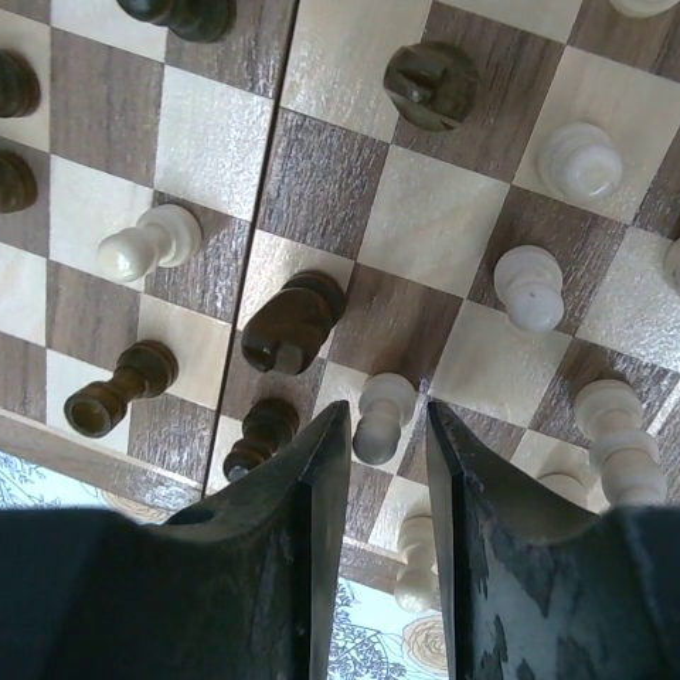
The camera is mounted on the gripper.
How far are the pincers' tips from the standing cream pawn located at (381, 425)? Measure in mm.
roughly 11 mm

